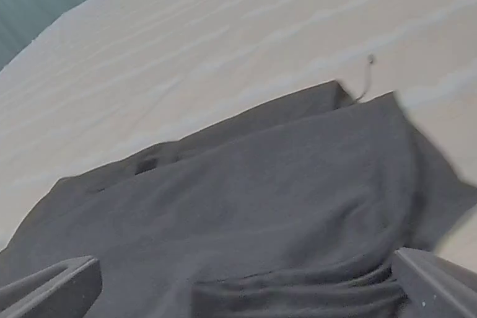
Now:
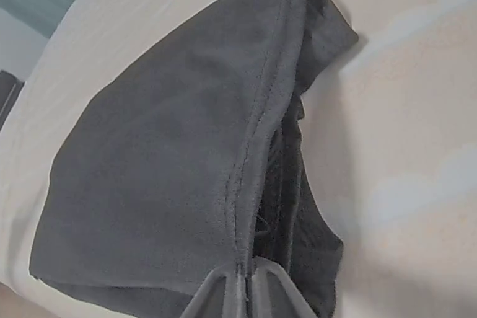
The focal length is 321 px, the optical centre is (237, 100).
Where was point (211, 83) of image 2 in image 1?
[293, 216]
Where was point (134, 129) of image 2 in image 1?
[160, 256]
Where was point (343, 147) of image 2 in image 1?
out of view
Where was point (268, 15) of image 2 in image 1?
[361, 139]
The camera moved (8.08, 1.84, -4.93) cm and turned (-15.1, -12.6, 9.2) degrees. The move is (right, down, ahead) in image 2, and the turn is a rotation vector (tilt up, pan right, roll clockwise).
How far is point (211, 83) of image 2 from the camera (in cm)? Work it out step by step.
Match in image 1: (293, 216)
Lens distortion: small
With the camera's turn undone = (293, 216) rotated by (15.1, 12.6, -9.2) degrees = (376, 115)
Parallax in x = 376 − 211 = 165 px
Pixels from centre = 376 − 237 = 139 px
Depth = (focal length × move right − pixels from centre × move ahead) / parallax = (321 × 8.08 − 139 × (-4.93)) / 165 = (2593.68 − (-685.27)) / 165 = 3278.95 / 165 = 19.9 cm
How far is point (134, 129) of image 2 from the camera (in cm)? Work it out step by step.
Match in image 1: (160, 256)
Lens distortion: too large to triangulate
Depth by eye ≈ 22.5 cm
